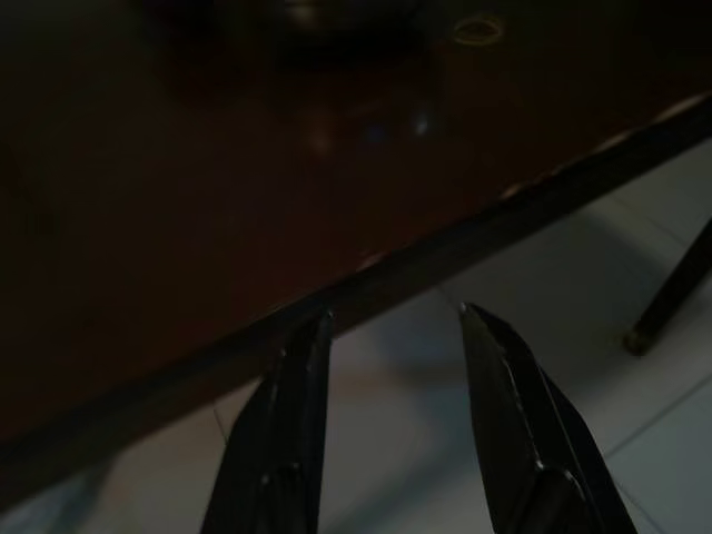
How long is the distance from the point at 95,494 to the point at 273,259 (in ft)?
2.736

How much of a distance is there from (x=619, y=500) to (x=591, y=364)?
882mm

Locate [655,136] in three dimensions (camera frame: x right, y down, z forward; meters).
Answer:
(0.161, -0.070, 0.248)

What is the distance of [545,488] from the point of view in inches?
2.66

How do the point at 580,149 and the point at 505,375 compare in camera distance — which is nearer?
the point at 505,375

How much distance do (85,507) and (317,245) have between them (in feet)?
2.774

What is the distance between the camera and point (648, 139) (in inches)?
9.71

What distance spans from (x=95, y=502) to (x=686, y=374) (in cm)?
107.2

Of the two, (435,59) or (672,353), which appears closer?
(435,59)

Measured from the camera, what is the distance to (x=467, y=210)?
219 millimetres

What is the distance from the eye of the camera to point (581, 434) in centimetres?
7.3

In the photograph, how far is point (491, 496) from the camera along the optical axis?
0.081 meters

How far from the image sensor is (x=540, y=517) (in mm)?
70

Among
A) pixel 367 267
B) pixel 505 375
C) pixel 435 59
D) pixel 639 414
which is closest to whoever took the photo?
pixel 505 375

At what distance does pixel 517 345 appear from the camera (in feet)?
0.293

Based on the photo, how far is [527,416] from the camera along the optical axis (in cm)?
7.4

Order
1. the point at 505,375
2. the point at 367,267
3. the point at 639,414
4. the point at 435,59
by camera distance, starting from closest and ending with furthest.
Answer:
1. the point at 505,375
2. the point at 367,267
3. the point at 435,59
4. the point at 639,414

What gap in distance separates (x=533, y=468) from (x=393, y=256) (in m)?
0.145

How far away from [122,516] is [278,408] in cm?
91.9

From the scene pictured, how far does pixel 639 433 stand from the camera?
30.09 inches

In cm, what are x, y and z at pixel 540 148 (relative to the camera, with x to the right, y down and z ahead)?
(9.5, -6.2, 24.1)

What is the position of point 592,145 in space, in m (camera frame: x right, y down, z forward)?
(0.121, -0.063, 0.239)

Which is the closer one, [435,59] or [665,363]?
[435,59]
